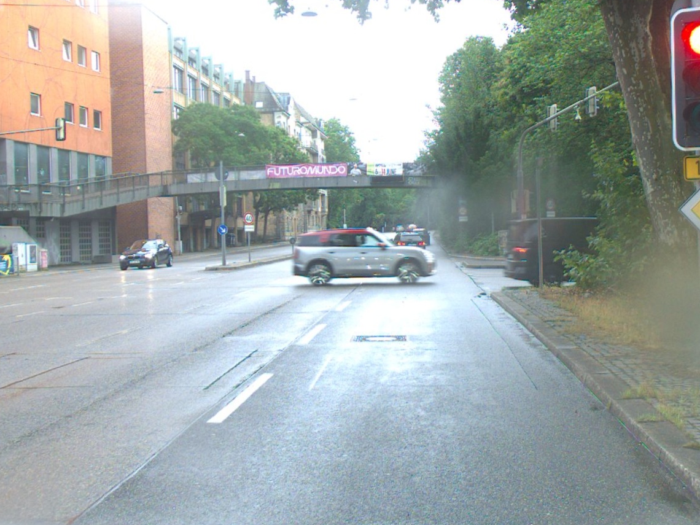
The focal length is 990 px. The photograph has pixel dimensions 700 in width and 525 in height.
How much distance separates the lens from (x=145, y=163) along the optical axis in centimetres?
7876

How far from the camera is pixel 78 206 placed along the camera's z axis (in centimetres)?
6087

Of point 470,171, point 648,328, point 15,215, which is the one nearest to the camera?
point 648,328

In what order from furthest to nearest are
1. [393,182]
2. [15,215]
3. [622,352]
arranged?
[393,182] > [15,215] > [622,352]

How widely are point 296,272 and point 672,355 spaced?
65.2ft

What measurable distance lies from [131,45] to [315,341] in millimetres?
68832

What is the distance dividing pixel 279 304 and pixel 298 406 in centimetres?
1321

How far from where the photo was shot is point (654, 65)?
2207cm

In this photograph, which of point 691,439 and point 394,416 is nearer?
point 691,439

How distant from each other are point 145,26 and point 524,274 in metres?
59.3

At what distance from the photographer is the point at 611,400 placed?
27.8ft

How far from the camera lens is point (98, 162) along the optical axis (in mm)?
71211

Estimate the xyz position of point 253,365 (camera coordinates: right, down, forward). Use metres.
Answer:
(-1.12, 1.15, 11.74)

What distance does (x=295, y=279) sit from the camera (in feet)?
98.9

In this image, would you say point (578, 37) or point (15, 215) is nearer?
point (578, 37)

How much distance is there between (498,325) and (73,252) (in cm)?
5558

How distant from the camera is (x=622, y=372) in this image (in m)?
9.80

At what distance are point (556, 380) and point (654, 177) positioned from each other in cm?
1300

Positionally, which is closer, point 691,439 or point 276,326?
point 691,439

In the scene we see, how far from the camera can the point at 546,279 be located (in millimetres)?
26428

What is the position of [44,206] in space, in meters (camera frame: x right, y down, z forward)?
(-17.02, -3.00, 56.85)

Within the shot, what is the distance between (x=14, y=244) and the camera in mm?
54718

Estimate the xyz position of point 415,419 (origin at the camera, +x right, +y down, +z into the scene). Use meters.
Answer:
(0.55, 1.25, 8.32)
